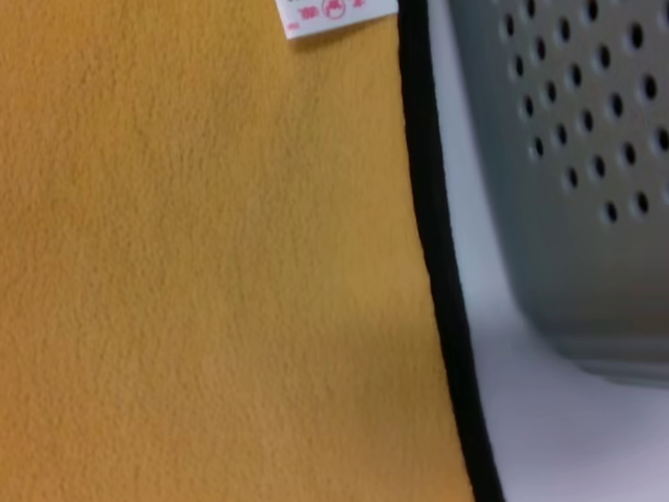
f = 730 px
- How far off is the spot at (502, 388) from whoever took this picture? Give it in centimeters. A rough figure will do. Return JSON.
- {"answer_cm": 20}
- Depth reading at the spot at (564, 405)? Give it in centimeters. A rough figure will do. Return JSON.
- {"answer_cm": 20}
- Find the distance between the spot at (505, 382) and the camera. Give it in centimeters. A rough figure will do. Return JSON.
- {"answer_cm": 20}
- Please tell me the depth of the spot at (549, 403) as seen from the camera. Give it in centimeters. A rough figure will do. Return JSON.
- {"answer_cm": 20}
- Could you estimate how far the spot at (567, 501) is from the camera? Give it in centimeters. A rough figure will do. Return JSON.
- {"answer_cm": 20}
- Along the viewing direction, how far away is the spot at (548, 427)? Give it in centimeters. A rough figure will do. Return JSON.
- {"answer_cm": 20}
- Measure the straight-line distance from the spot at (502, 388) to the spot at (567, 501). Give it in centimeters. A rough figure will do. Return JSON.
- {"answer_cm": 3}
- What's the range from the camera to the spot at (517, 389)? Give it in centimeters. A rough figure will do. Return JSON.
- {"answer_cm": 20}
